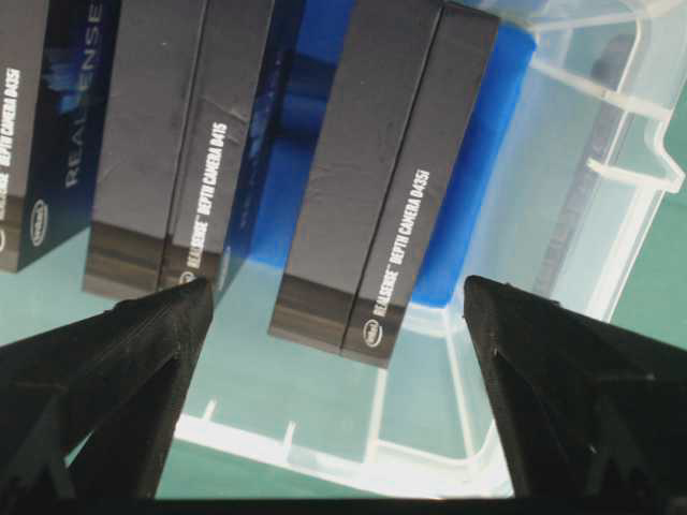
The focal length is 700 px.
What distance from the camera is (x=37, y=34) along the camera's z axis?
0.27m

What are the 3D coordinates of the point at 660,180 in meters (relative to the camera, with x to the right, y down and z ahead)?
(0.097, -0.026, 0.210)

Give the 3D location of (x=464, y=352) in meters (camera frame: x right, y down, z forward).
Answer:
(0.059, 0.041, 0.330)

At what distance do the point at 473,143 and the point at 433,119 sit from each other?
0.297 feet

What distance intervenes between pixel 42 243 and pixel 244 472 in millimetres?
205

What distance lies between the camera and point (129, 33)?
26.3 centimetres

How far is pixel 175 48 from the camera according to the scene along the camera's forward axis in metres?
0.26

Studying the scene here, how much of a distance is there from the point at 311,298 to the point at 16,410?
203 millimetres

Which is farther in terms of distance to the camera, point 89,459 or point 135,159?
point 135,159

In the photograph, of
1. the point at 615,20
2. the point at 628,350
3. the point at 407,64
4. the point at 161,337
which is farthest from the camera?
the point at 407,64

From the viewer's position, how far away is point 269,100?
308 millimetres

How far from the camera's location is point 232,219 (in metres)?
0.29

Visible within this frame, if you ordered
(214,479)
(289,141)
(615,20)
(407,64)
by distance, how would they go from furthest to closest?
(214,479), (289,141), (407,64), (615,20)

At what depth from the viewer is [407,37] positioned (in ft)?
0.83

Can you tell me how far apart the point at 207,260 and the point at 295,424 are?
7.7cm

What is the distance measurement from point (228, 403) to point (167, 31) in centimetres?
14.3

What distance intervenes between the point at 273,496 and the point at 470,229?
22.0cm

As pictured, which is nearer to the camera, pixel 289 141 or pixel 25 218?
pixel 25 218

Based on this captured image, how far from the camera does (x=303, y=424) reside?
0.873ft

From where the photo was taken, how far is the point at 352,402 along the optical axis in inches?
11.24

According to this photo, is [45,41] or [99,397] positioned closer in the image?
[99,397]

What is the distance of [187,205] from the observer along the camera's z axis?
281mm

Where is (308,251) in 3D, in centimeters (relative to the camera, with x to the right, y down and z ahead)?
(-1.2, -0.6, 28.0)
